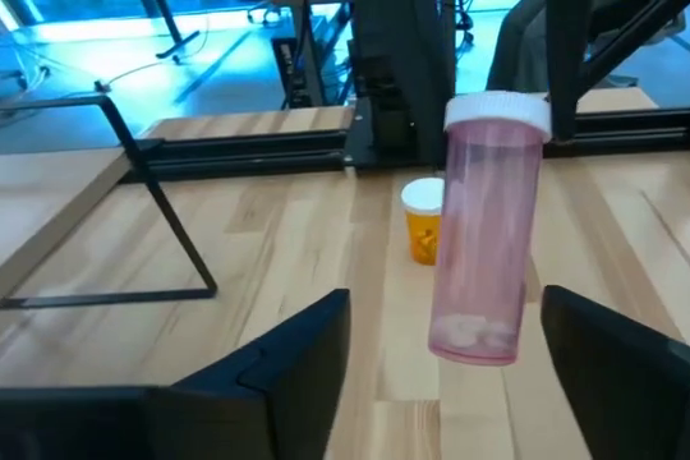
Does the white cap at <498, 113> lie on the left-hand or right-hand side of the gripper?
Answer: Right
